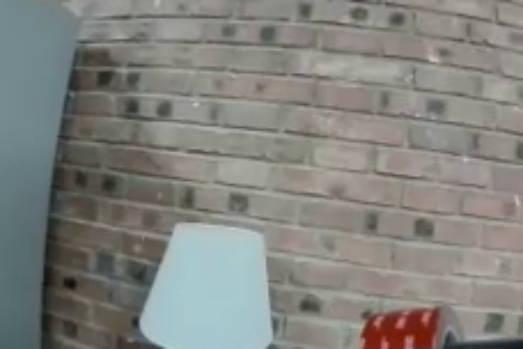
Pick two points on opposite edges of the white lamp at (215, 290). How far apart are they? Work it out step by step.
True size ≈ 17.2 cm
Opposite edges: (152, 290), (267, 290)
Size in pixels = 267 − 152 = 115 px
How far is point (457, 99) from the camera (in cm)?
62.8
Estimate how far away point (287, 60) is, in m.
0.673
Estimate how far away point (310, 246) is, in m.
0.658
